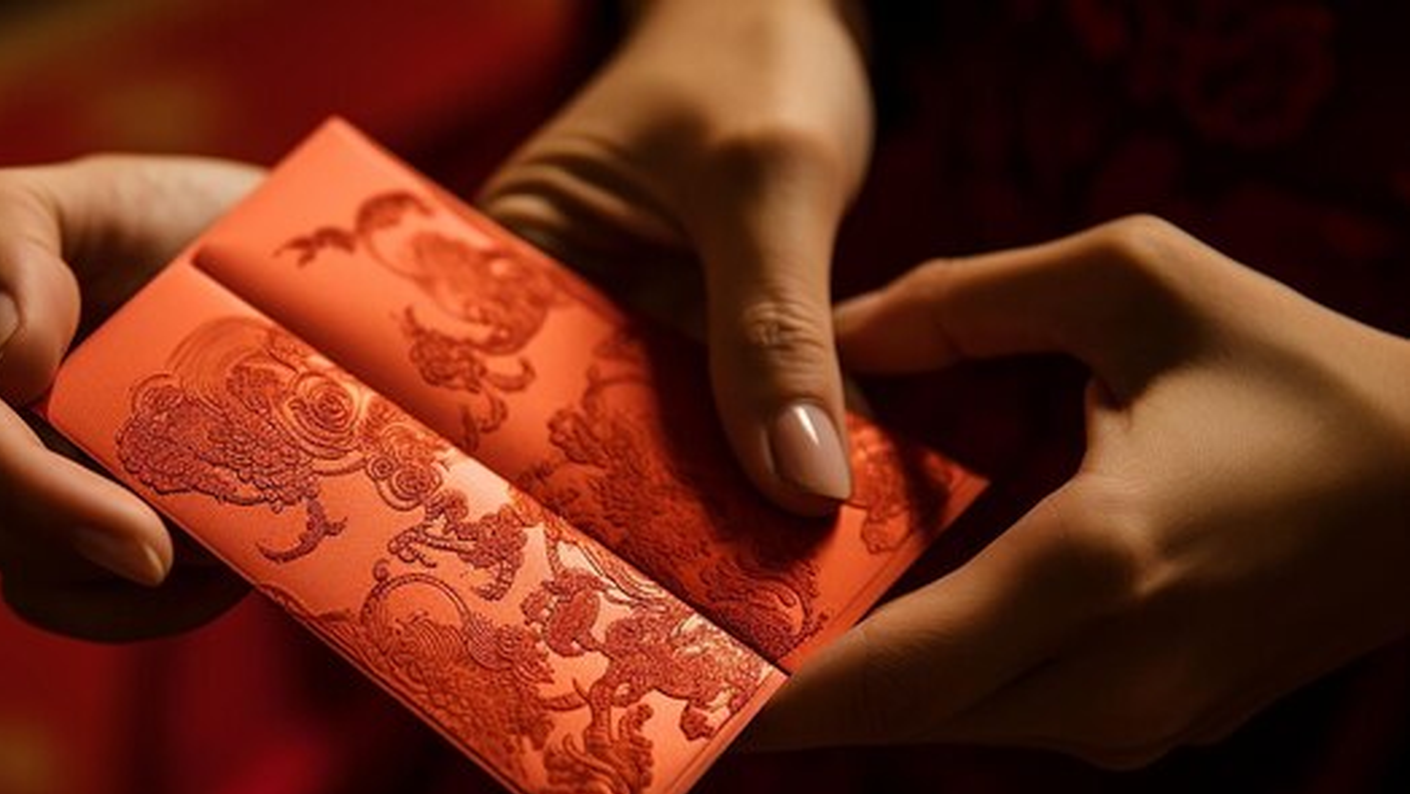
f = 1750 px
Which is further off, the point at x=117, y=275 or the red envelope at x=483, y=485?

the point at x=117, y=275

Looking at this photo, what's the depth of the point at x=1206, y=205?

40.6 centimeters

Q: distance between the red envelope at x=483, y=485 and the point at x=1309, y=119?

20.1 centimeters

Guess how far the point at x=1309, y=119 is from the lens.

38.9 centimeters

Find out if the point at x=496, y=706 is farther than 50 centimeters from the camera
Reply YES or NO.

NO

